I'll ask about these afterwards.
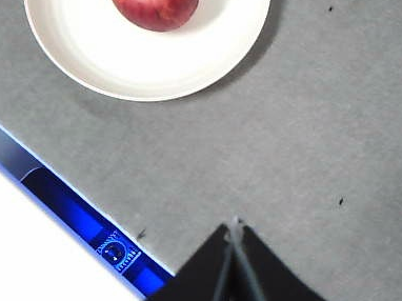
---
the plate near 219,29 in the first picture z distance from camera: 15.7 inches
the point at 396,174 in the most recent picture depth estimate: 14.8 inches
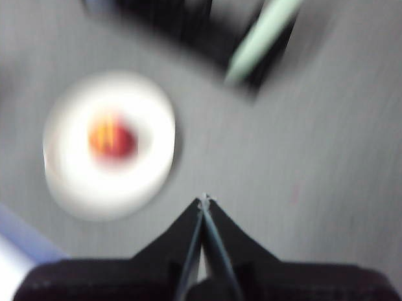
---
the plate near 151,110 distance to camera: 20.0 inches
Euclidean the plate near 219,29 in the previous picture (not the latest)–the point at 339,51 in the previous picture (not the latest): 4.1 inches
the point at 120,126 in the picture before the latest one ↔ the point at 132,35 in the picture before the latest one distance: 3.1 inches
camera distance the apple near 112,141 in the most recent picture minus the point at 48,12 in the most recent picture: -7.9 inches
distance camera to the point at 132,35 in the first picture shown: 15.9 inches
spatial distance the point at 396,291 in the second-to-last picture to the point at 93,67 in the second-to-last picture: 11.9 inches
